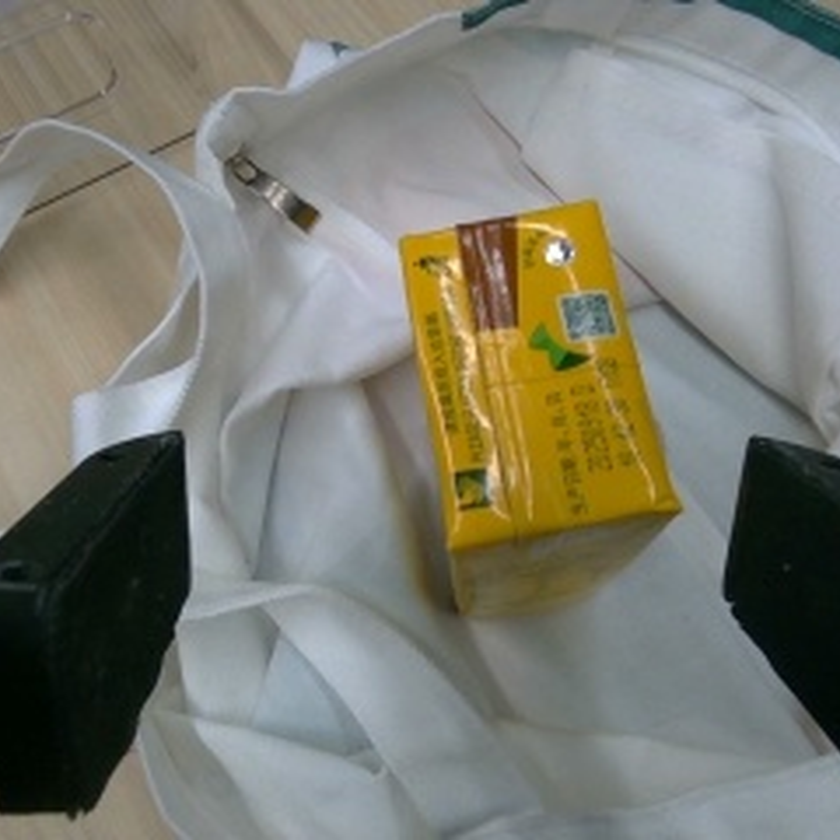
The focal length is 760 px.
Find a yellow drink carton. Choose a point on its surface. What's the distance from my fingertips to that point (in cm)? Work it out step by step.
Where the fingertips would meet: at (444, 464), depth ≈ 11.2 cm
Yellow drink carton: at (537, 404), depth ≈ 13.4 cm
Forward = object depth − fingertip depth = 13.4 − 11.2 = 2.2 cm
Right of the fingertips ≈ 1.8 cm
Down from the fingertips ≈ -0.9 cm
Straight-line distance = √(forward² + right² + down²) = √(2.2² + 1.8² + (-0.9)²) = 3.0 cm
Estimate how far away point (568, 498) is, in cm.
12.9
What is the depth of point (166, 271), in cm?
27.1
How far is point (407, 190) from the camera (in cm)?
26.1
